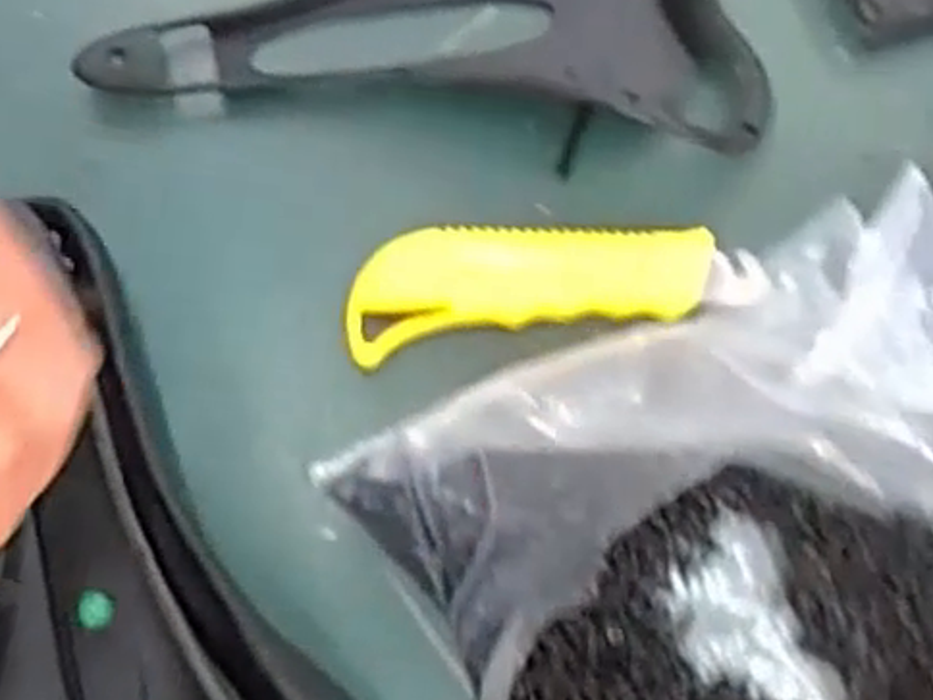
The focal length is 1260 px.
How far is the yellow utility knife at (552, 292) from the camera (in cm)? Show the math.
Edges: (343, 331), (759, 264)
Actual size across the line of sight ≈ 15.1 cm
Size in pixels = √((759 - 343)² + (331 - 264)²) = 421 px
Distance from the camera = focal length · actual size / size in pixels = 1260 · 15.1 / 421 = 45.2 cm
